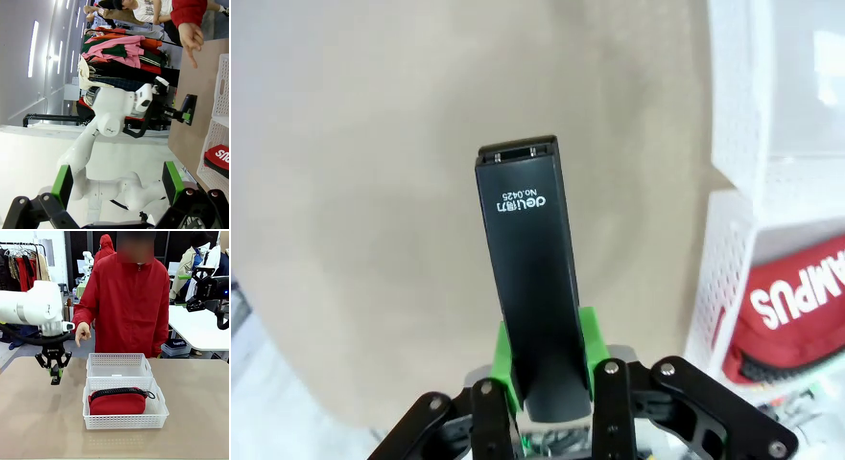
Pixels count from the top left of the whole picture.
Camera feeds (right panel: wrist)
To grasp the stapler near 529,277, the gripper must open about 2.7 cm.
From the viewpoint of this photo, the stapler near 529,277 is 11.9 cm away.
